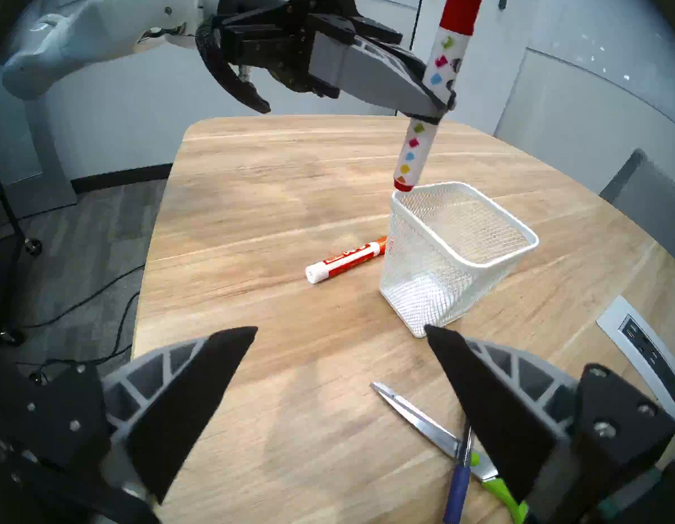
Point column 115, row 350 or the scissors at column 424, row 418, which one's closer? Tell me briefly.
The scissors at column 424, row 418, it seems.

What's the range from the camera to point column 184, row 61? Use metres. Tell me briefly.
About 1.387 metres.

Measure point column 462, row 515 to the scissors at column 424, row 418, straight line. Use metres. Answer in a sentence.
It's about 0.072 metres.

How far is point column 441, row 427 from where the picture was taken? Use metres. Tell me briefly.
Roughly 0.188 metres from the viewpoint.

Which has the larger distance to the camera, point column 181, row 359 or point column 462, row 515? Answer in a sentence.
Point column 462, row 515 is the farther one.

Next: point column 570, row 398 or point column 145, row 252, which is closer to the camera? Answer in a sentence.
The nearer one is point column 570, row 398.

